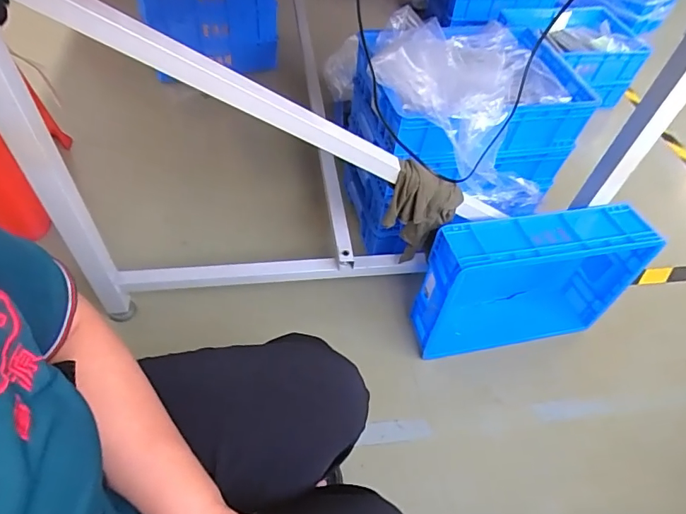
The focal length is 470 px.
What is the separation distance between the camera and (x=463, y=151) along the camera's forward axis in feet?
2.520

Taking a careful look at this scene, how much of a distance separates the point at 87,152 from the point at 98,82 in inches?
12.50

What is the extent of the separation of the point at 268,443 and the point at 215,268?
525 mm

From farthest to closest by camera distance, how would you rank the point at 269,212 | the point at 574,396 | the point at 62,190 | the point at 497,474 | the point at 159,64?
1. the point at 269,212
2. the point at 574,396
3. the point at 497,474
4. the point at 62,190
5. the point at 159,64

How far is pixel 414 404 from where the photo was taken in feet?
3.018

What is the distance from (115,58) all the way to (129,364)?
1295mm

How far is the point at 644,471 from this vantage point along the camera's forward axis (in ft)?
2.896

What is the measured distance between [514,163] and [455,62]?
23.0 centimetres

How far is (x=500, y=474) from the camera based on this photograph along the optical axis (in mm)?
845

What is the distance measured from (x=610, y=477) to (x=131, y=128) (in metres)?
1.414

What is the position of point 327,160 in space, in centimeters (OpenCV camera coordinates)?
(-3.2, -19.6, 94.9)

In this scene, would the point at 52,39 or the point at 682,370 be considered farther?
the point at 52,39

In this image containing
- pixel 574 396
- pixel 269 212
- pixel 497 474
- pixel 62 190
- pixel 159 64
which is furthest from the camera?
pixel 269 212

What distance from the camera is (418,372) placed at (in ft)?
3.169

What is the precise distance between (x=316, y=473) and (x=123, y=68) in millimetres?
1371

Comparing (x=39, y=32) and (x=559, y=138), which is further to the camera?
(x=39, y=32)

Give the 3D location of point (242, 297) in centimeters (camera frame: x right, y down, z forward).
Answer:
(-22.4, 9.1, 103.2)

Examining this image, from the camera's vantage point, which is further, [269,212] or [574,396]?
[269,212]

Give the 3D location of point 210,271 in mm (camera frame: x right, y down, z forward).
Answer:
(-259, 28, 901)

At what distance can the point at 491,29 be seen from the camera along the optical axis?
949 mm

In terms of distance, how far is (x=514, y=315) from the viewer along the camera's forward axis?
1054mm

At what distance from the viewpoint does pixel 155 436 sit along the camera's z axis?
352 millimetres

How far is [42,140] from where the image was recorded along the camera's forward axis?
620mm
